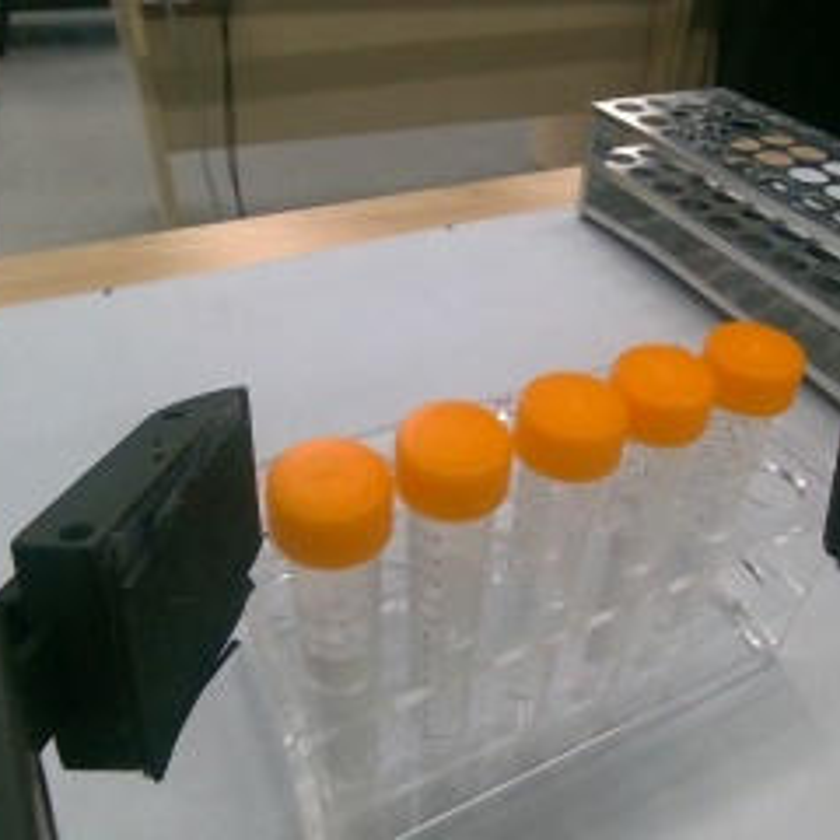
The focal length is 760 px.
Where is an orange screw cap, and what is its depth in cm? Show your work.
Location: (453, 446)
Opposite edges: (455, 404), (455, 519)
Span in the image = 519 - 404 = 115 px
Real span ≈ 2.1 cm
Distance = focal length * real span / span in the image = 760 * 2.1 / 115 = 13.9 cm
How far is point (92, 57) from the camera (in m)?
3.214
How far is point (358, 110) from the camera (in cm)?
154.8
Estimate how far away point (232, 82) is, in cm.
140.3
